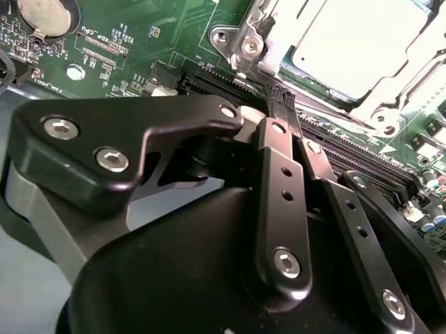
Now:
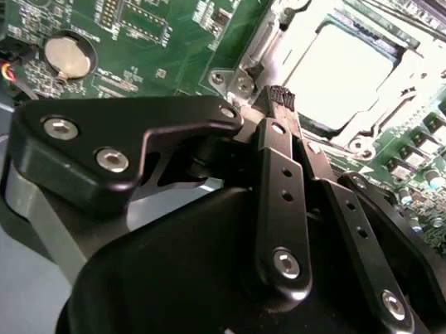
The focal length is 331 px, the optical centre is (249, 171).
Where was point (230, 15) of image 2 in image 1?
out of view
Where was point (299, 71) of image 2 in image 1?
[317, 26]
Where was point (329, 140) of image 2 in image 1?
[348, 113]
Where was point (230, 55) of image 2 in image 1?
[236, 8]
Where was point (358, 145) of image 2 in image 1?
[381, 118]
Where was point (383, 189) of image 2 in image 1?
[406, 172]
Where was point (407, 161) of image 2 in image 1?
[436, 138]
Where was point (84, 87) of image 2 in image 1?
[66, 50]
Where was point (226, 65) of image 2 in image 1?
[231, 21]
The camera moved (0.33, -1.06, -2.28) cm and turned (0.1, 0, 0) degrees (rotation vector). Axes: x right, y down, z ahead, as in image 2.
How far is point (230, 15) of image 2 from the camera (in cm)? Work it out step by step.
Same point in image 1: out of view, so can't triangulate
Estimated depth ≈ 14.2 cm
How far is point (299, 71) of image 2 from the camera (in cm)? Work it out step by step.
Same point in image 1: (317, 26)
Lens distortion: small
Corrected for the turn = (317, 26) rotated by (-0.1, 0, 0) degrees = (317, 27)
Shift in y = 27 - 71 = -44 px
Pixels from centre = 27 - 171 = -144 px
Depth = (focal length · move down - pixels from centre · move ahead) / shift = (331 · (-1.06) - (-144) · (-2.28)) / (-44) = (-350.86 - 328.32) / (-44) = -679.18 / (-44) = 15.4 cm
